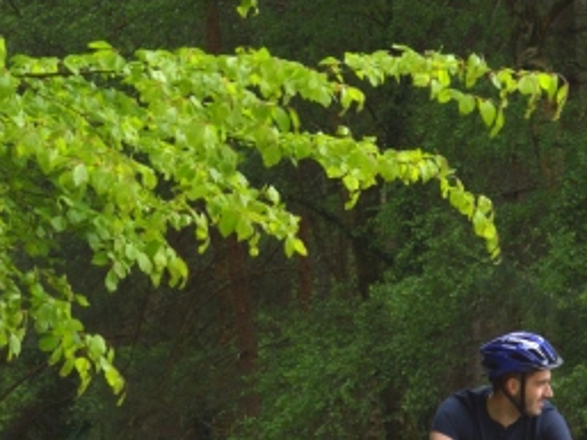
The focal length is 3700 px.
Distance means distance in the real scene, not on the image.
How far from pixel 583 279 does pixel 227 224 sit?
79.4ft

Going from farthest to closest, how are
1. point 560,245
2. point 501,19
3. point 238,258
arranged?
point 238,258 → point 501,19 → point 560,245

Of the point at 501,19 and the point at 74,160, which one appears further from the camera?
the point at 501,19

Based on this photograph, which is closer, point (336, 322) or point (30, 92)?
point (30, 92)

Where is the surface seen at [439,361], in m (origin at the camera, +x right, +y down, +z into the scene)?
(1.57, 1.52, 39.80)

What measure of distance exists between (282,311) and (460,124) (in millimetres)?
13274

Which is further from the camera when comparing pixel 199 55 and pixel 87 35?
pixel 87 35

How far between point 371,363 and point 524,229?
2.37 metres

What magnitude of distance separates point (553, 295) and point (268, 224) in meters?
22.6

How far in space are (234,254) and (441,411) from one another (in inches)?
1385

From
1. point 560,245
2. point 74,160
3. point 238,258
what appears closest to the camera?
point 74,160

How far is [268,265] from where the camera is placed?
52.4 meters

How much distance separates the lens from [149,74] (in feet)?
39.5

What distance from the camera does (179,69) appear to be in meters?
12.0

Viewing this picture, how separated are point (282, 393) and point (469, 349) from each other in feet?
12.1

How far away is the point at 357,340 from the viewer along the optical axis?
135 feet

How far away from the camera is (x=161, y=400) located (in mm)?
51297

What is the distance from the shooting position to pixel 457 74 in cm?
1377

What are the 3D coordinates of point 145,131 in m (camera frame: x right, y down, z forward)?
(-0.49, -0.30, 12.31)

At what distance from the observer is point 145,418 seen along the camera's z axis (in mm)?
52063

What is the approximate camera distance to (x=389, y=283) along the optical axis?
41839 mm

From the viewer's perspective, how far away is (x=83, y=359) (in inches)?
506

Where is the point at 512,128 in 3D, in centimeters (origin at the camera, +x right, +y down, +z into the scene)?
(225, -94, 3817)
